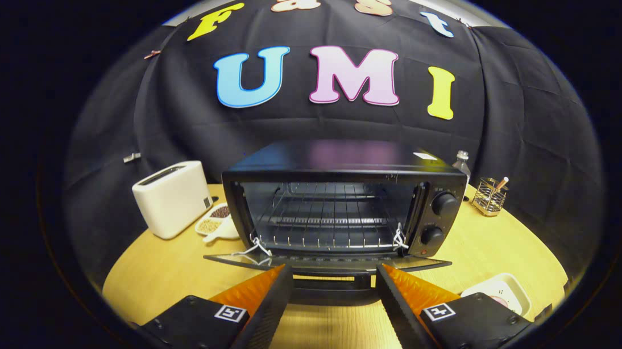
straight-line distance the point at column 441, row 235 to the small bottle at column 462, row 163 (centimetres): 26.1
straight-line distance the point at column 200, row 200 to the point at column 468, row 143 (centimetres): 108.0
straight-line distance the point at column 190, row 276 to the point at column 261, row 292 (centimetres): 25.7
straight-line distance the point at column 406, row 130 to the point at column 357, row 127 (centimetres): 20.4
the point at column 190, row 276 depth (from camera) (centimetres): 22.7
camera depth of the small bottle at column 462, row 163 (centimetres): 34.4
